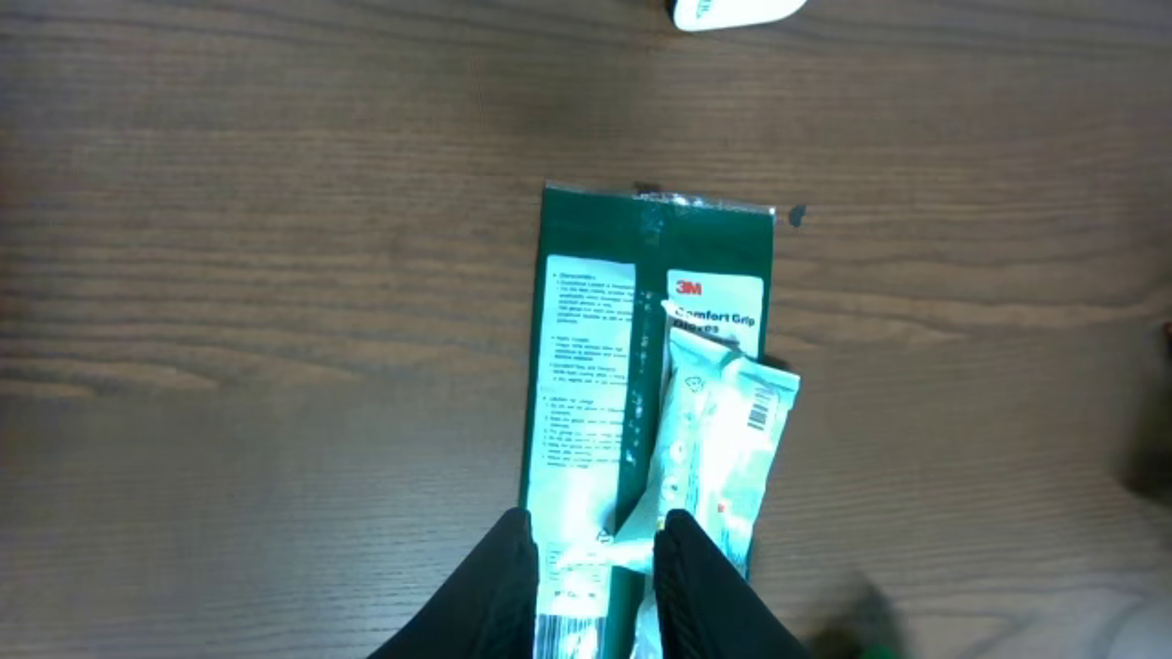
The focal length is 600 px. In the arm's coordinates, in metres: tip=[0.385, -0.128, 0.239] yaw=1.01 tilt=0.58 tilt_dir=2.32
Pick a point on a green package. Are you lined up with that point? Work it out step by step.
Green package: pixel (636, 249)
Going straight down, the gripper lands at: (514, 435)
Gap right in the image ~ 0.066 m
Gap up in the image ~ 0.107 m
Image right, in the arm's axes = (cos(yaw), sin(yaw)) = (cos(1.01), sin(1.01)) = (0.532, 0.847)
Image up, in the arm's axes = (-sin(yaw), cos(yaw)) = (-0.847, 0.532)
Move = gap right * image right + gap up * image up = 0.066 * (0.532, 0.847) + 0.107 * (-0.847, 0.532) = (-0.056, 0.113) m
Goal = tip + move = (0.385, -0.128) + (-0.056, 0.113) = (0.329, -0.015) m
Length of the move = sqrt((-0.056)**2 + 0.113**2) = 0.126 m
Lined up (within 0.02 m)? 0.126 >= 0.02, so no
